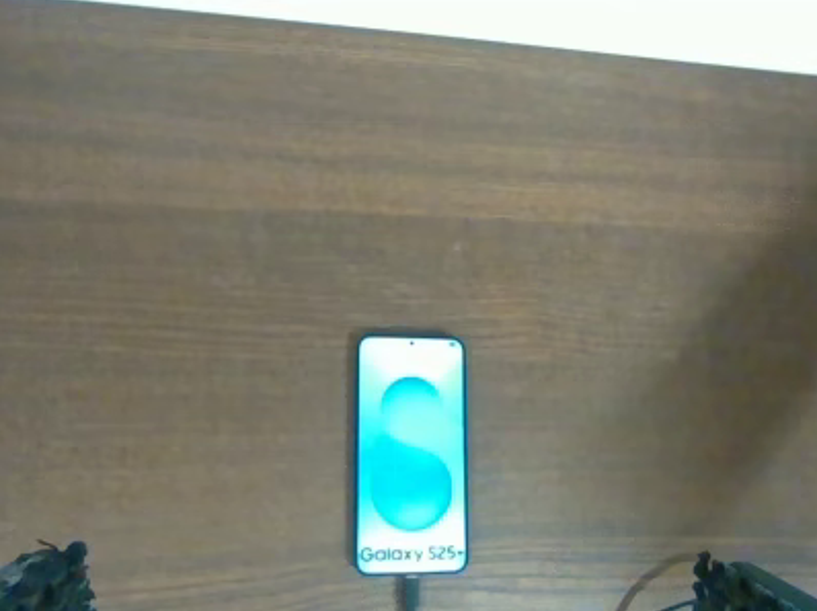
How wide is the phone at <413, 530> from the gripper's point of view? [centimeters] Leave out the unit.
7.4

Can u tell how long the phone at <413, 530> is
[centimeters] Leave out the unit.
15.8

Tell me the distance from the viewpoint to the phone at <413, 530>. [centimeters] Leave out the unit.
43.9

